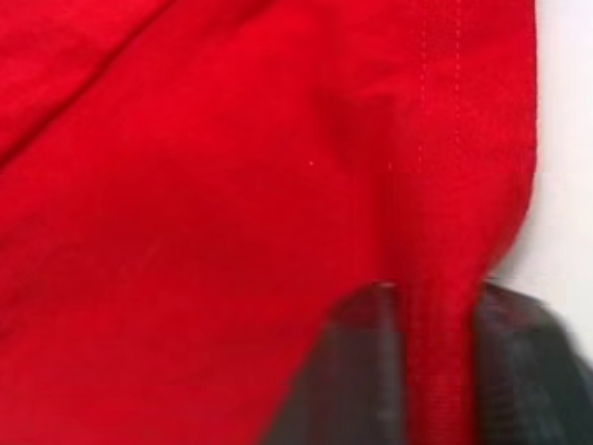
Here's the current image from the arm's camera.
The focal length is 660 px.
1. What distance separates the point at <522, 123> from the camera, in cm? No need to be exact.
about 11 centimetres
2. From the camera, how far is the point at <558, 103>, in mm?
about 114 millimetres
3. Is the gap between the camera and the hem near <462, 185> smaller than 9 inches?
yes
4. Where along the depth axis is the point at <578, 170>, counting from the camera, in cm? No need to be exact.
about 11 centimetres
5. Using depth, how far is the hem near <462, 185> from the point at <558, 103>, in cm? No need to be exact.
about 3 centimetres
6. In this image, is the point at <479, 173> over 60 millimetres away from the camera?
yes
